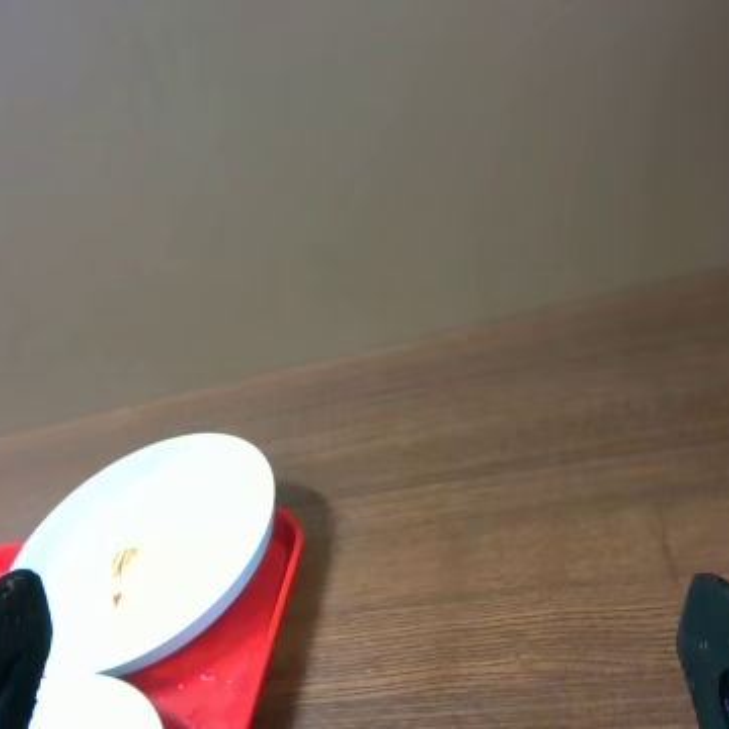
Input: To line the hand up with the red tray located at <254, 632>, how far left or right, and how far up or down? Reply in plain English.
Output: In the wrist camera view, aligning the jaws with the red tray located at <254, 632> takes a move of 6.0 centimeters left and 20.5 centimeters down.
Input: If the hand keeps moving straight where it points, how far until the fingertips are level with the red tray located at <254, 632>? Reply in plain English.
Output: Along where the gripper points, the separation between its tips and the red tray located at <254, 632> is 18.6 centimeters.
